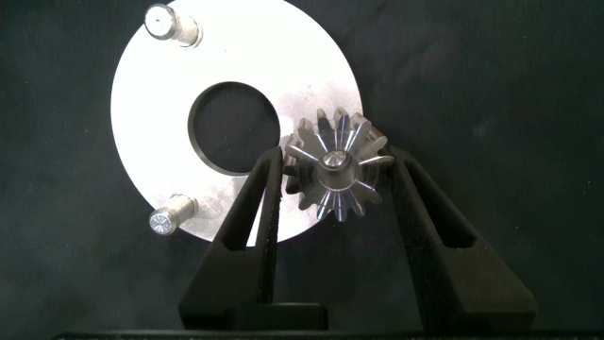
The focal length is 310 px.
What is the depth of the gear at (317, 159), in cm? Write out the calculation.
True size ≈ 3.7 cm
Edges: (285, 150), (377, 178)
Apparent size = √((377 − 285)² + (178 − 150)²) = 96 px
Depth = focal length × true size / apparent size = 310 × 3.7 / 96 = 11.9 cm
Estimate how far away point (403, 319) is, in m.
0.196
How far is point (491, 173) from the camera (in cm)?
16.7
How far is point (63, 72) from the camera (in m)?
0.172
